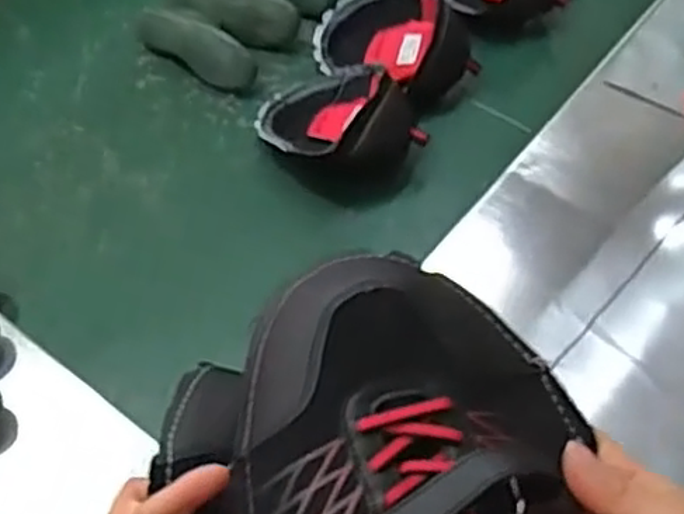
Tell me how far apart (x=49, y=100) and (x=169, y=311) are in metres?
0.345

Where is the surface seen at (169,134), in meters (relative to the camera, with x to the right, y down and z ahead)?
(-0.198, -0.140, 0.972)

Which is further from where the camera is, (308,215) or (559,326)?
(308,215)

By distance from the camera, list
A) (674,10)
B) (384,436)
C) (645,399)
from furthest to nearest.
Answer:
(674,10)
(645,399)
(384,436)

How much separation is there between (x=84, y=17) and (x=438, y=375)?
2.924ft

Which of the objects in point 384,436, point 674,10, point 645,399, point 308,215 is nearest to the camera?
point 384,436

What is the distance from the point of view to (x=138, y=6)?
3.621ft

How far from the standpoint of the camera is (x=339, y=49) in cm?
103.0

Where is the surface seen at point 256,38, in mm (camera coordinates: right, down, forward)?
(-104, -263, 1037)

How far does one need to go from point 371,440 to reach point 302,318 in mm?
60

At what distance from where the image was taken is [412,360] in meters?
0.358

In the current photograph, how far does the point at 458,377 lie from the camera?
1.195 ft

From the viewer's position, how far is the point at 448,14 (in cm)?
95.9

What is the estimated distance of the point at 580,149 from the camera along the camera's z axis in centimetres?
91.4

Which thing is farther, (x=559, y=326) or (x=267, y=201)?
(x=267, y=201)

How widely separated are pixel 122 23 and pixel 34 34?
4.49 inches

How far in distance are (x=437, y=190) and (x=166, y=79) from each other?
14.27 inches

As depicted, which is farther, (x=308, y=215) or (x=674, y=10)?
(x=674, y=10)

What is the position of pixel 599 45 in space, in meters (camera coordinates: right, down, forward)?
(0.307, -0.252, 1.040)

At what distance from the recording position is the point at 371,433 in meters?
0.339

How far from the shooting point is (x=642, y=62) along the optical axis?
99.3 centimetres

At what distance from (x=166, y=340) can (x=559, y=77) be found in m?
0.555

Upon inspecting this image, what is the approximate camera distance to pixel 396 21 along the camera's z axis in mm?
1022
